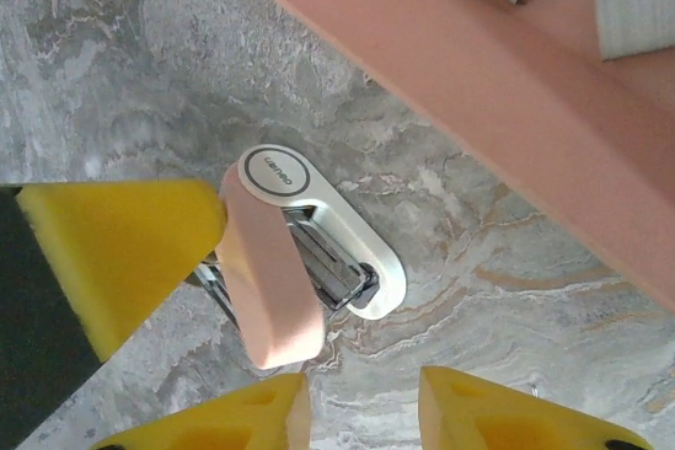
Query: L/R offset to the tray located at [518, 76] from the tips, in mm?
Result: For the tray located at [518, 76]: 26mm to the right.
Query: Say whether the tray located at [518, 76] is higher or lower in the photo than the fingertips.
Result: The tray located at [518, 76] is higher in the photo.
